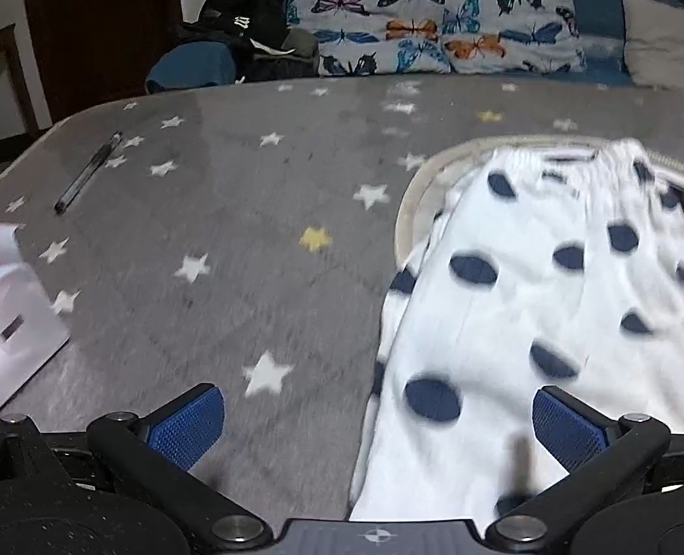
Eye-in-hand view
<question>Give the depth of the spot at (316, 60) relative to the camera. A rough figure will do. Write numbers in words.</question>
<answer>one hundred fifty-six centimetres</answer>
<question>Judging by depth only, is the spot at (117, 97) nearer to the viewer than the spot at (436, 138)? True or false?</question>
<answer>false</answer>
<question>which of the spot at (489, 64) and the spot at (394, 456) does the camera see from farther away</question>
<answer>the spot at (489, 64)</answer>
<question>Depth of the spot at (4, 47) from the viewer? A rough figure will do. Write numbers in words.</question>
<answer>one hundred eighty-four centimetres</answer>
<question>is the camera less than 40 centimetres away from the spot at (430, 350)
True or false?</question>
<answer>true</answer>
<question>Estimate the distance that separates the spot at (489, 64) and the spot at (436, 138). A rough figure will do. Write numbers in words.</question>
<answer>one hundred forty-seven centimetres</answer>
